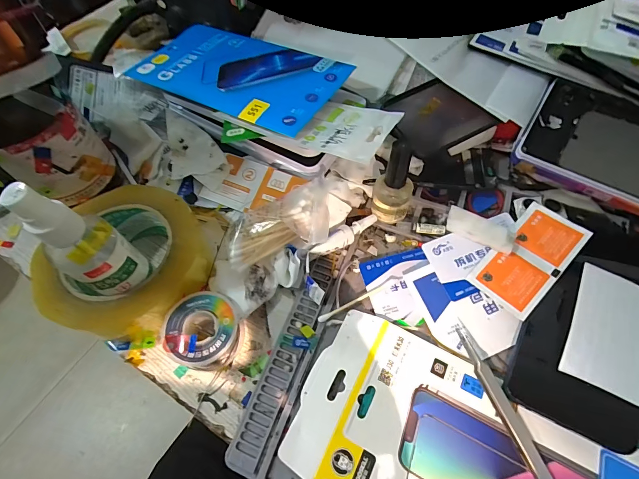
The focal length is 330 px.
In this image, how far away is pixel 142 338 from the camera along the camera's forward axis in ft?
0.887

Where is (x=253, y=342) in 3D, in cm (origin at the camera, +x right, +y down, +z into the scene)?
(-5.3, 8.3, 26.8)

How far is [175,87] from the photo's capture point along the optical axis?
0.326m

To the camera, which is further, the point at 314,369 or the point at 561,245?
the point at 561,245

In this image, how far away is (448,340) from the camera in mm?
259

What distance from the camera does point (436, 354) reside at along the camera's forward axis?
0.249 meters

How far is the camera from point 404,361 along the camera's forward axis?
0.807 ft

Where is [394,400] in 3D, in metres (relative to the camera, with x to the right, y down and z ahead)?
(0.052, 0.113, 0.234)

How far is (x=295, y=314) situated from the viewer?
0.270 meters

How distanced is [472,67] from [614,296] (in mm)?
239

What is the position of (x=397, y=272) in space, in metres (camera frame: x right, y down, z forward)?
(0.066, 0.028, 0.284)

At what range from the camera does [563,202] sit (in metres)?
0.301

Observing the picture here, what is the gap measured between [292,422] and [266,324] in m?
0.076

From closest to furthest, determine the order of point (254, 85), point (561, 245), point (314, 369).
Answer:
1. point (314, 369)
2. point (561, 245)
3. point (254, 85)

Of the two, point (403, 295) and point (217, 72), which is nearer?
point (403, 295)

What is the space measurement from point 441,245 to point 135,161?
0.317 metres

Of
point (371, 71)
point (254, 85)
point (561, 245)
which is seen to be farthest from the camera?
point (371, 71)

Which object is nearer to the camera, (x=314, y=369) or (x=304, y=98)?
(x=314, y=369)

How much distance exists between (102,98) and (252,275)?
11.44 inches

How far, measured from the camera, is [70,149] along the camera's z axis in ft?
0.892

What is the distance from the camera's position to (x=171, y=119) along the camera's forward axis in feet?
1.124

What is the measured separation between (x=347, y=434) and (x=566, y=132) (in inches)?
12.73

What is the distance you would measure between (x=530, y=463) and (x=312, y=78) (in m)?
0.344
